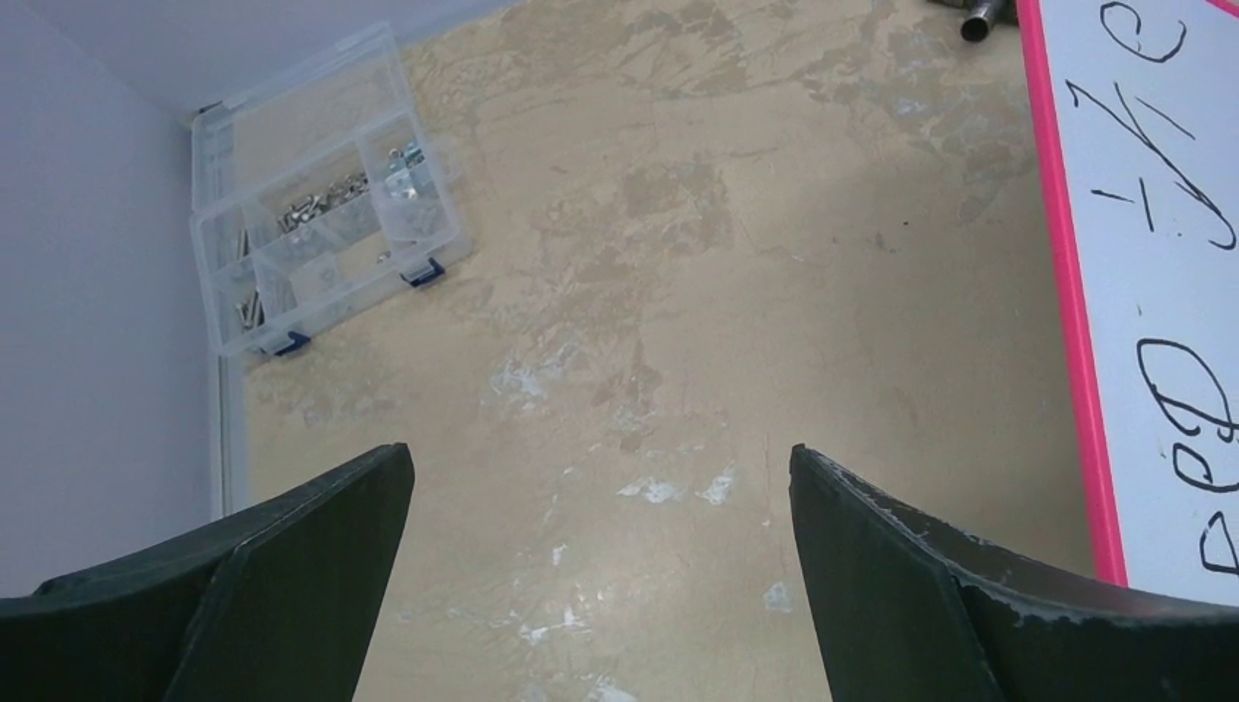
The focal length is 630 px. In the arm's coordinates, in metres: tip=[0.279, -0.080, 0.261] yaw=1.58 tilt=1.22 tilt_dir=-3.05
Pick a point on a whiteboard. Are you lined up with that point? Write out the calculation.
Whiteboard: pixel (1133, 59)
Where the gripper would land, going straight down: (706, 544)
Gap right in the image ~ 0.204 m
Gap up in the image ~ 0.180 m
Image right, in the arm's axes = (cos(yaw), sin(yaw)) = (cos(1.58), sin(1.58)) = (-0.009, 1.000)
Image up, in the arm's axes = (-sin(yaw), cos(yaw)) = (-1.000, -0.009)
Move = gap right * image right + gap up * image up = 0.204 * (-0.009, 1.000) + 0.180 * (-1.000, -0.009) = (-0.182, 0.202) m
Target = tip + move = (0.279, -0.080) + (-0.182, 0.202) = (0.097, 0.122) m
Length of the move = sqrt((-0.182)**2 + 0.202**2) = 0.272 m
Lined up (within 0.02 m)? 0.272 >= 0.02, so no
